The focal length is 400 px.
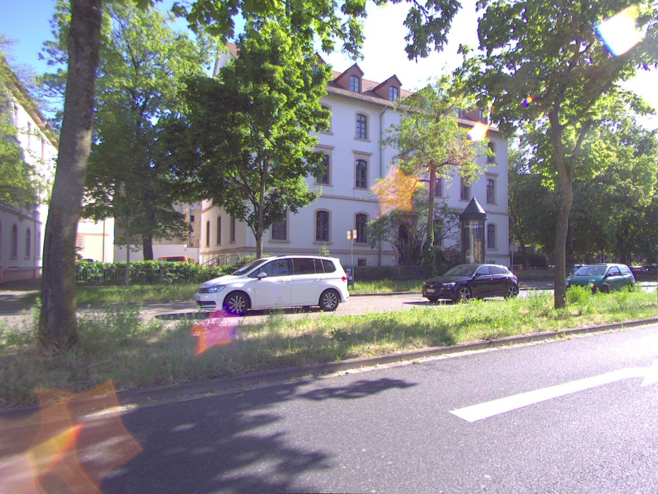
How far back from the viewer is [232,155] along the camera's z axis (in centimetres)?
1878

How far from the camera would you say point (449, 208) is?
1185 inches

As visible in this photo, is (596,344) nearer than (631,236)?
Yes

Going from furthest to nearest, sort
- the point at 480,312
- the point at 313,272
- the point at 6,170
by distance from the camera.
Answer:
the point at 6,170 > the point at 313,272 > the point at 480,312

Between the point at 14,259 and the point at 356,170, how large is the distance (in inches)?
1062

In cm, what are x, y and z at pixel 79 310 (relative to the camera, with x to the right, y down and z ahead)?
(-302, 74, 488)

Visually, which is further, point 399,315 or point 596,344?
point 399,315

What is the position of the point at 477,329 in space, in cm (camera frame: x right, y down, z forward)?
(258, 138, 704)

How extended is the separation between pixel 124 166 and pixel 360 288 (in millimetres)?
11489

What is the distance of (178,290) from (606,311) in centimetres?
1427

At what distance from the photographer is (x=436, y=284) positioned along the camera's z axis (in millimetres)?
14752

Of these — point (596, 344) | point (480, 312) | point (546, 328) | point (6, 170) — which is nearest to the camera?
point (596, 344)

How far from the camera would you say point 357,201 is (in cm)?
3192

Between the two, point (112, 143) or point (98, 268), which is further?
point (98, 268)

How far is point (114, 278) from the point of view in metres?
20.6

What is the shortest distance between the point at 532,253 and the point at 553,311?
55646 millimetres

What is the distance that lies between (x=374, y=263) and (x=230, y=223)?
11655 mm

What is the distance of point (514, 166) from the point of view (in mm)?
41741

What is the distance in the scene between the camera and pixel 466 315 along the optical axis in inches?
313

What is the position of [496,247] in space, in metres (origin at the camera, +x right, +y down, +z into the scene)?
(16.33, 0.03, 39.54)

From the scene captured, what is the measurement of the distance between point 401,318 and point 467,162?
572 inches

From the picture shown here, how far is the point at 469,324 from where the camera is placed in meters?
7.59

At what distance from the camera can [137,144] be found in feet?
47.9
